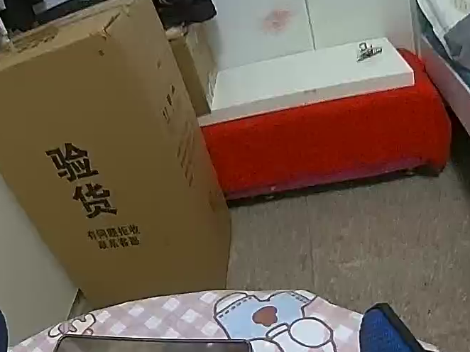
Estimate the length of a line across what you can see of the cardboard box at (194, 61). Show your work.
Real size ≈ 26.8 cm
Opposite edges: (185, 27), (209, 112)
Size in the image = √((209 − 185)² + (112 − 27)²) = 88 px
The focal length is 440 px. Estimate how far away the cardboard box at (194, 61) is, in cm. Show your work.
Depth = focal length × real size ÷ size in the image = 440 × 26.8 ÷ 88 = 134.0 cm
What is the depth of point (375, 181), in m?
1.41
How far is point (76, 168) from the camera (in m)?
1.02
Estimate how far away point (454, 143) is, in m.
1.39
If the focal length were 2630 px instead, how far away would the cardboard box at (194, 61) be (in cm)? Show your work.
Depth = focal length × real size ÷ size in the image = 2630 × 26.8 ÷ 88 = 801.0 cm
